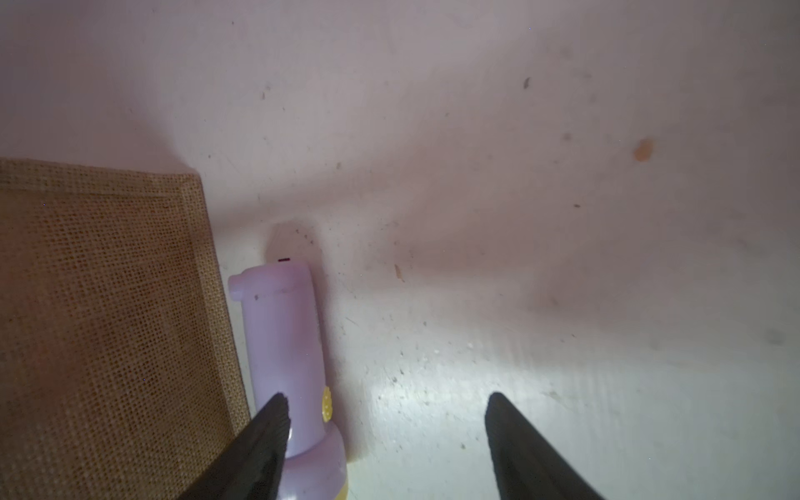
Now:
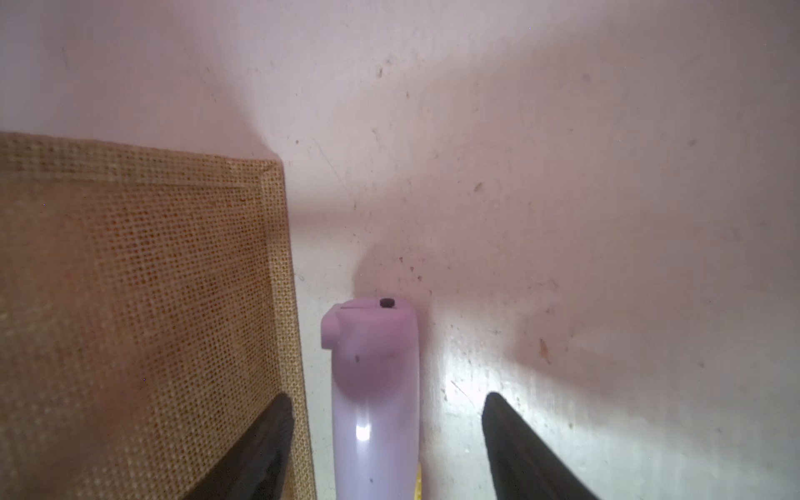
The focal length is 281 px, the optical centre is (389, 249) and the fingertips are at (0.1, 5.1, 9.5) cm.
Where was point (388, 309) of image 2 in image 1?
[284, 262]
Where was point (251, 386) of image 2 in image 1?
[184, 363]
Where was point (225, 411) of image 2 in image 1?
[158, 379]
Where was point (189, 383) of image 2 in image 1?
[122, 351]
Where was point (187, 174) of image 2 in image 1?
[111, 185]
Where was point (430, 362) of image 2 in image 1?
[329, 307]
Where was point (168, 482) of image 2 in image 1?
[105, 434]
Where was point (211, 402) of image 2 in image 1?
[144, 370]
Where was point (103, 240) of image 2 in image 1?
[37, 234]
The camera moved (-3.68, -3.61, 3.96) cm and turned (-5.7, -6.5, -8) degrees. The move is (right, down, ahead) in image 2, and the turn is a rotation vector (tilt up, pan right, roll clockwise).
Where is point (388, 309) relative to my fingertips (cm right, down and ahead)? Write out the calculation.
Match in image 1: (284, 262)
Lens distortion: small
Without the rotation = (284, 262) rotated by (5.7, 6.5, 8) degrees = (320, 222)
Parallax in y = 222 − 309 = -87 px
Pixels from centre = 222 − 249 = -27 px
Depth = (focal length × move down − pixels from centre × move ahead) ÷ parallax = (281 × (-3.61) − (-27) × 3.96) ÷ (-87) = (-1014.41 − (-106.92)) ÷ (-87) = -907.49 ÷ (-87) = 10.4 cm
Right of the camera = (x − centre x) × depth ÷ focal length = (388 − 389) × 10.4 ÷ 281 = 0.0 cm
Down from the camera = (y − centre y) × depth ÷ focal length = (309 − 249) × 10.4 ÷ 281 = 2.2 cm
Offset = (right, down, depth) − fingertips = (0.0, 2.2, 10.4) − (0.1, 5.1, 9.5) = (-0.1, -2.9, 0.9) cm
Would closing now pinch that exact spot? no
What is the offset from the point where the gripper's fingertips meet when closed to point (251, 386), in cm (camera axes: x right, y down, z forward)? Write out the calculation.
Match in image 1: (184, 363)
Lens distortion: small
Without the rotation = (184, 363) rotated by (5.7, 6.5, 8) degrees = (224, 301)
Parallax in y = 301 − 386 = -85 px
Pixels from centre = 301 − 249 = 52 px
Depth = (focal length × move down − pixels from centre × move ahead) ÷ parallax = (281 × (-3.61) − 52 × 3.96) ÷ (-85) = (-1014.41 − 205.92) ÷ (-85) = -1220.33 ÷ (-85) = 14.4 cm
Right of the camera ≈ -7.1 cm
Down from the camera ≈ 6.6 cm
Offset = (right, down, depth) − fingertips = (-7.1, 6.6, 14.4) − (0.1, 5.1, 9.5) = (-7.2, 1.5, 4.9) cm
Would closing now pinch that exact spot? no
